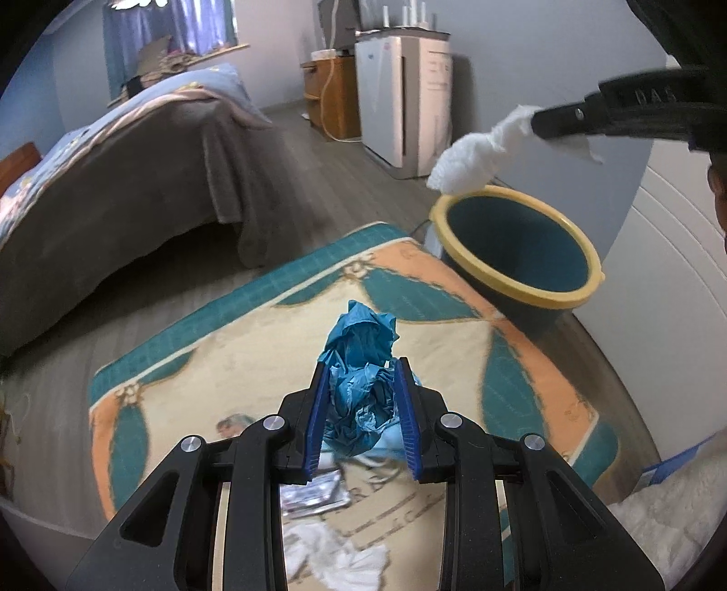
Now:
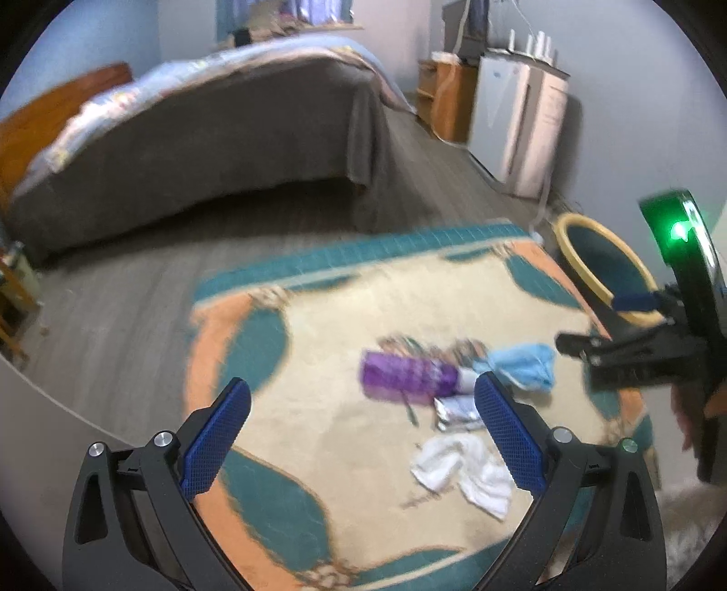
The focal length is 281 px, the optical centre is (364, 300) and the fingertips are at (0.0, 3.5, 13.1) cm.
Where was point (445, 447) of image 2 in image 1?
[285, 538]
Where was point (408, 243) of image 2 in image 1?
[242, 299]
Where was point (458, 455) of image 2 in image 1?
[302, 545]
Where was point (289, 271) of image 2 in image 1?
[140, 361]
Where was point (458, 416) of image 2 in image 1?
[296, 503]
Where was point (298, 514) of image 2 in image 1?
out of view
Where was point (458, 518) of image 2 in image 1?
out of view
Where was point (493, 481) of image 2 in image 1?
[352, 569]
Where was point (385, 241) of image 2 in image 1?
[221, 301]
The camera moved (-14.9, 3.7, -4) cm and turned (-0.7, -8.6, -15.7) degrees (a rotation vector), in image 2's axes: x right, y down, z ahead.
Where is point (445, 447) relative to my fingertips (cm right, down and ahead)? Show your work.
Match in image 1: (285, 538)
Lens distortion: too large to triangulate
Depth ≈ 20.2 cm
Right of the camera ≈ 6.7 cm
Down from the camera ≈ 12.1 cm
Offset = (right, down, depth) − fingertips = (6.7, 12.1, 20.2) − (0.0, 3.5, 13.1) = (6.7, 8.6, 7.1) cm
Between the fingers? no
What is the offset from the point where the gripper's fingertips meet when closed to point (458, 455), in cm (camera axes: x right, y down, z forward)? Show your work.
Match in image 1: (302, 545)
Lens distortion: too large to triangulate
Depth ≈ 20.0 cm
Right of the camera ≈ 7.9 cm
Down from the camera ≈ 13.0 cm
Offset = (right, down, depth) − fingertips = (7.9, 13.0, 20.0) − (0.0, 3.5, 13.1) = (7.9, 9.5, 6.9) cm
Between the fingers? no
